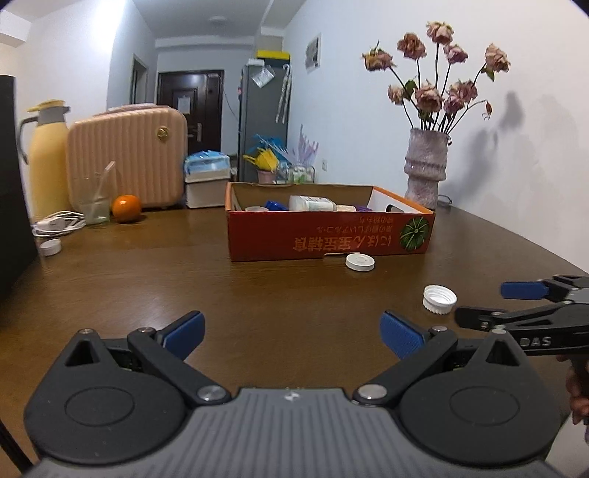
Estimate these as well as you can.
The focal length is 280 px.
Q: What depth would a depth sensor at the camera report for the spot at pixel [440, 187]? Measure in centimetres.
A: 93.5 centimeters
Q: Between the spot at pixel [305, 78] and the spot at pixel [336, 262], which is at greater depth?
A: the spot at pixel [305, 78]
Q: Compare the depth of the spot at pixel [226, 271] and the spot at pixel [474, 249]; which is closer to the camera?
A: the spot at pixel [226, 271]
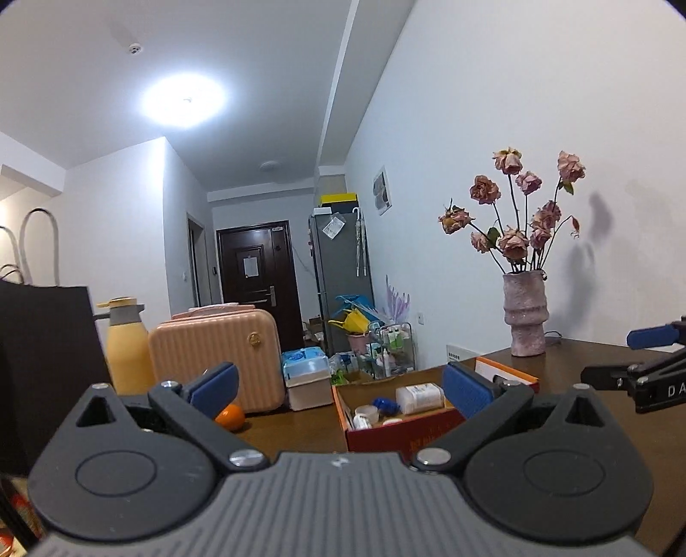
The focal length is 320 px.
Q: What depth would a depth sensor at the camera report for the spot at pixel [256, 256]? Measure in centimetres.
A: 494.4 centimeters
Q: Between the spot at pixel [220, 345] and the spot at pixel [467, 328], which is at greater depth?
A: the spot at pixel [467, 328]
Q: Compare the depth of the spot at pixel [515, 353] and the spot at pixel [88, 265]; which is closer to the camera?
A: the spot at pixel [515, 353]
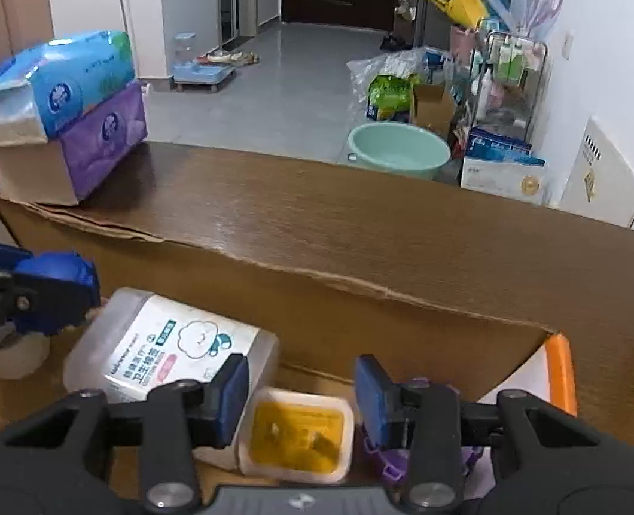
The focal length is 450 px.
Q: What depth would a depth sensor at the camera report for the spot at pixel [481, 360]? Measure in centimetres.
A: 18.6 centimeters
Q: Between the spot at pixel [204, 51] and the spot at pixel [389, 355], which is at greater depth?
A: the spot at pixel [204, 51]
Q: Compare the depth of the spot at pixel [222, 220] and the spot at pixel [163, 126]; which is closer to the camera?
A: the spot at pixel [222, 220]
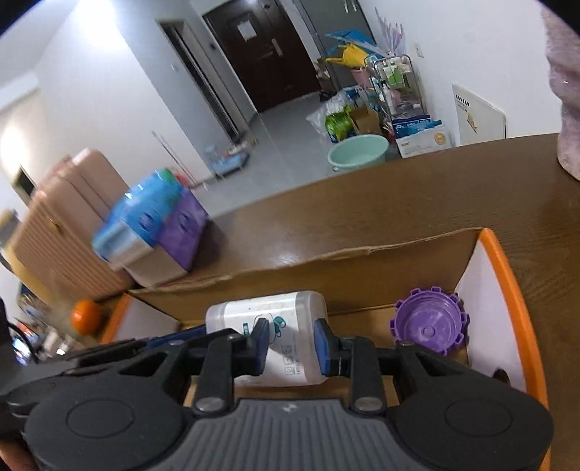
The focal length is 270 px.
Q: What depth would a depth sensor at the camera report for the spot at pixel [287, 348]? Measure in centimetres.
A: 13.9 centimeters
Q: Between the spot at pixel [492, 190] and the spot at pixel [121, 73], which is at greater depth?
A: the spot at pixel [121, 73]
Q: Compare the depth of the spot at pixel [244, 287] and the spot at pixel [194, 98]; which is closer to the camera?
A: the spot at pixel [244, 287]
